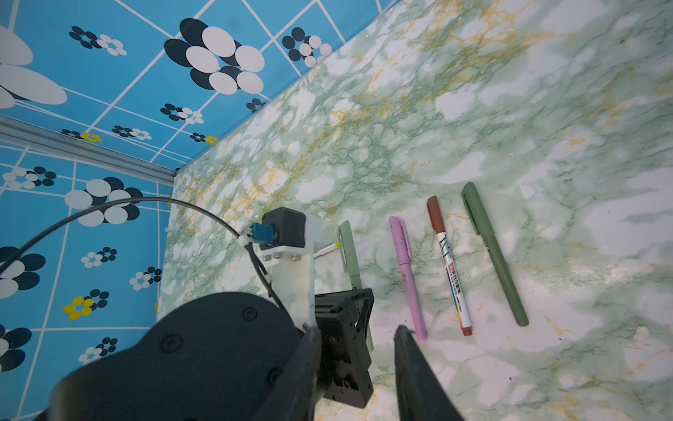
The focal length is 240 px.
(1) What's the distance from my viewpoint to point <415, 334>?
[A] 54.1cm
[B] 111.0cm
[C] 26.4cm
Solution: [C] 26.4cm
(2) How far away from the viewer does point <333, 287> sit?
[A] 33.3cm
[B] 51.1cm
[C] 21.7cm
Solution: [A] 33.3cm
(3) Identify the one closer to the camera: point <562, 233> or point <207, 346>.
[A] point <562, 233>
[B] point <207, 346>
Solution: [B] point <207, 346>
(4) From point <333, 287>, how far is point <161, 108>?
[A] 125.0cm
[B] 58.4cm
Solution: [B] 58.4cm
